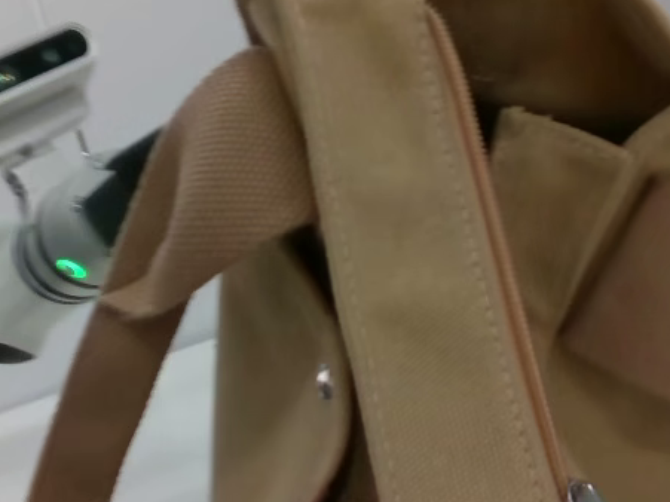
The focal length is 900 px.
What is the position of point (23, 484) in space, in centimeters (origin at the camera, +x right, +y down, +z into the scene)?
(-24.2, 18.2, 68.9)

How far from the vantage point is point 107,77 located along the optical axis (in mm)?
843

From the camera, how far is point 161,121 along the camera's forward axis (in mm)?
871

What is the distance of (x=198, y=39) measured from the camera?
2.858ft

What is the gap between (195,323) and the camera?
3.033 feet

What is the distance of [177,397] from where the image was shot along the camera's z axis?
0.787 m

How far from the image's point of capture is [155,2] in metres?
0.848

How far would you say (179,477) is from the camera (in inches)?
25.67

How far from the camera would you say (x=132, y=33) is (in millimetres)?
845

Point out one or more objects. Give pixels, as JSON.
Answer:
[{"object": "zipper", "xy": [501, 250]}]
